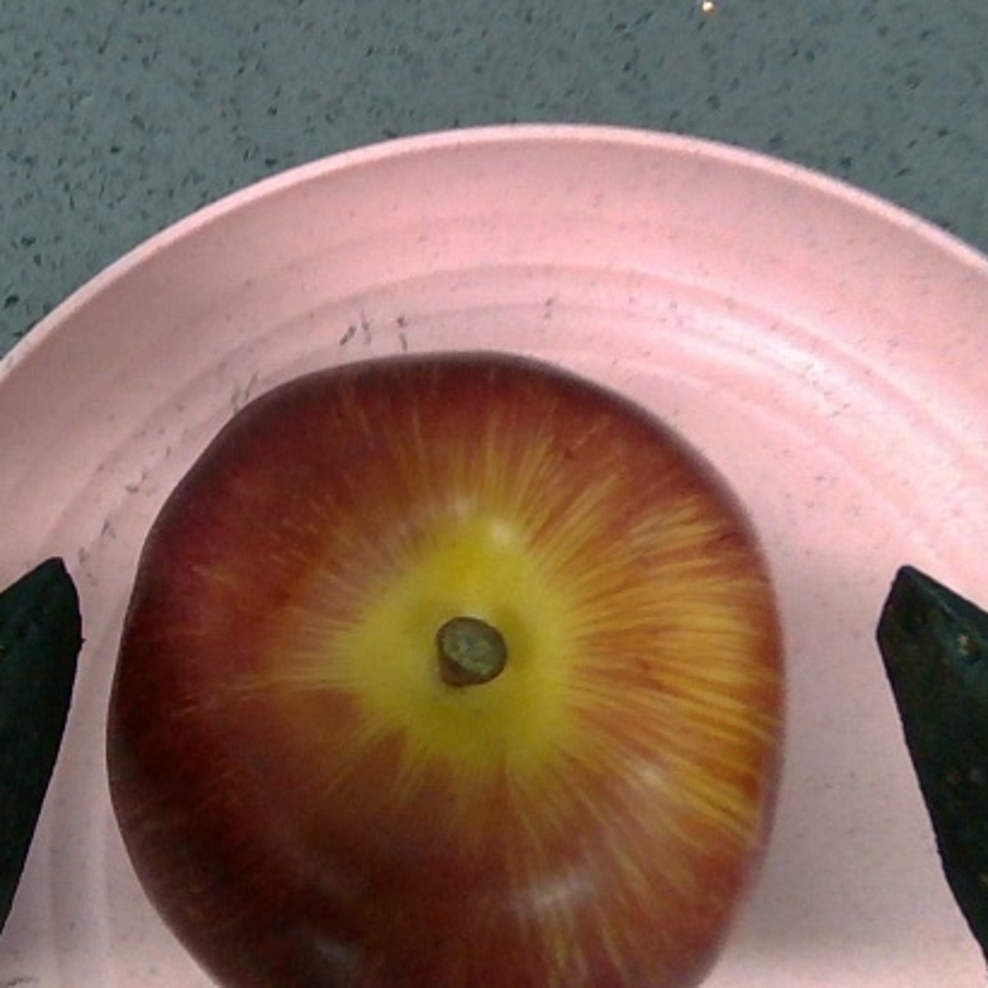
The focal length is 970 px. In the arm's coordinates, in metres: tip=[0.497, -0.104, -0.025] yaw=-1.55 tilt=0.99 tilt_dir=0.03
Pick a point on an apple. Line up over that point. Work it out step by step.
Apple: at (447, 704)
Going straight down, the gripper lands at: (476, 599)
Gap right in the picture ~ -0.004 m
Gap up in the picture ~ -0.013 m
Picture right, in the arm's axes = (cos(yaw), sin(yaw)) = (cos(-1.55), sin(-1.55)) = (0.021, -1.000)
Picture up, in the arm's axes = (-sin(yaw), cos(yaw)) = (1.000, 0.021)
Move = gap right * picture right + gap up * picture up = -0.004 * (0.021, -1.000) + (-0.013) * (1.000, 0.021) = (-0.013, 0.004) m
Target = tip + move = (0.497, -0.104) + (-0.013, 0.004) = (0.484, -0.100) m
Distance to move = sqrt((-0.013)**2 + 0.004**2) = 0.014 m
Already lined up (within 0.02 m)? 0.014 < 0.02, so yes
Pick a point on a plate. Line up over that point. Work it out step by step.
Plate: at (897, 408)
Going straight down, the gripper lands at: (476, 599)
Gap right in the picture ~ 0.078 m
Gap up in the picture ~ 0.048 m
Picture right, in the arm's axes = (cos(yaw), sin(yaw)) = (cos(-1.55), sin(-1.55)) = (0.021, -1.000)
Picture up, in the arm's axes = (-sin(yaw), cos(yaw)) = (1.000, 0.021)
Move = gap right * picture right + gap up * picture up = 0.078 * (0.021, -1.000) + 0.048 * (1.000, 0.021) = (0.050, -0.077) m
Target = tip + move = (0.497, -0.104) + (0.050, -0.077) = (0.547, -0.181) m
Distance to move = sqrt(0.050**2 + (-0.077)**2) = 0.092 m
Already lined up (within 0.02 m)? 0.092 >= 0.02, so no
